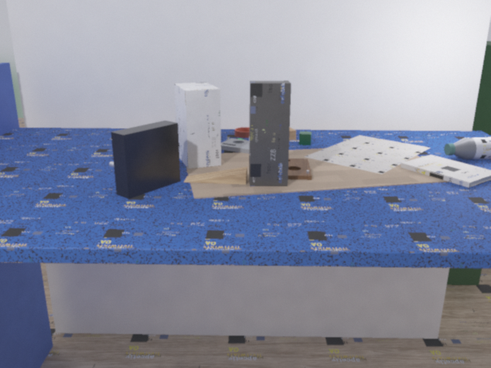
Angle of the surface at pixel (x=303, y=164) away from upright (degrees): 89
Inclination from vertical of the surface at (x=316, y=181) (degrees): 90
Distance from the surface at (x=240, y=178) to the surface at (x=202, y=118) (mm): 178
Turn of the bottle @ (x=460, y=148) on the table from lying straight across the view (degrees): 7
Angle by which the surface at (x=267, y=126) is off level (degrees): 90
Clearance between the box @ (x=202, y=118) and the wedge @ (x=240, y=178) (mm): 51
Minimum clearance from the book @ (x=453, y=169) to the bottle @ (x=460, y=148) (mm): 26
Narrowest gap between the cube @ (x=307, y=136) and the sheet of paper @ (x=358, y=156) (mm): 51
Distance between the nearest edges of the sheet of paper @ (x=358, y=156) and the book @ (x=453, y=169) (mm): 11
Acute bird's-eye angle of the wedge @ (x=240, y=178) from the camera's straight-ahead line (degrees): 86
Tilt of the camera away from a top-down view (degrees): 70
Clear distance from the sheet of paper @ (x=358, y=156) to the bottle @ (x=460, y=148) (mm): 60
